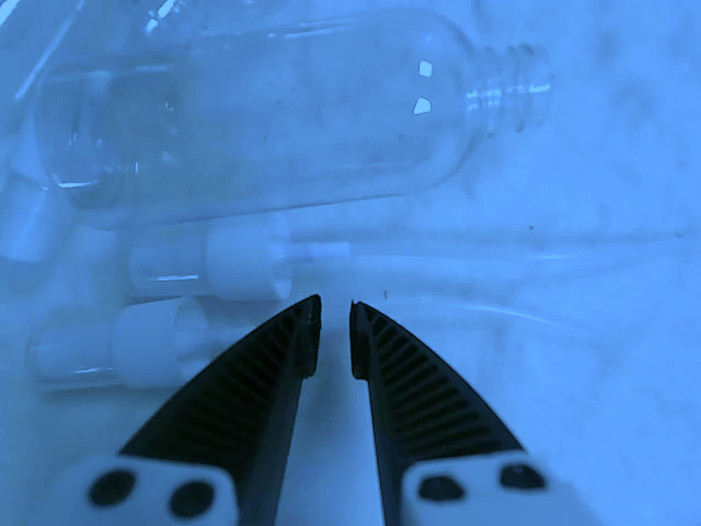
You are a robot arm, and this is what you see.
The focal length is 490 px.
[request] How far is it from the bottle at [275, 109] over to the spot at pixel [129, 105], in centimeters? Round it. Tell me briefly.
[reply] Close to 4 cm.
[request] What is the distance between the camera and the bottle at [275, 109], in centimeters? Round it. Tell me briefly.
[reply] That's 14 cm.
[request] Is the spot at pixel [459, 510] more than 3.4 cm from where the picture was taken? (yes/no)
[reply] yes
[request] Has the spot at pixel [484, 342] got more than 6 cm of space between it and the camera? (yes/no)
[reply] yes
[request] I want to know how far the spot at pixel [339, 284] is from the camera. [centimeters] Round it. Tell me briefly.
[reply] It's roughly 14 cm from the lens.
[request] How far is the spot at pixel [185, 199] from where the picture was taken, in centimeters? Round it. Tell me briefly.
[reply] Roughly 14 cm from the viewpoint.
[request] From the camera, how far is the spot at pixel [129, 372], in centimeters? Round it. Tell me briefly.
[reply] The camera is 13 cm from the spot at pixel [129, 372].
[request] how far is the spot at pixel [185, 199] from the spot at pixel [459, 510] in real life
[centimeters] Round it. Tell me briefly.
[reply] About 11 cm apart.
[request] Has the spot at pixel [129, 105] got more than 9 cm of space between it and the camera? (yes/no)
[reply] yes
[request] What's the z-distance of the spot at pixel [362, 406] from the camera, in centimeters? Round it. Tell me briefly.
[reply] Maybe 14 cm.
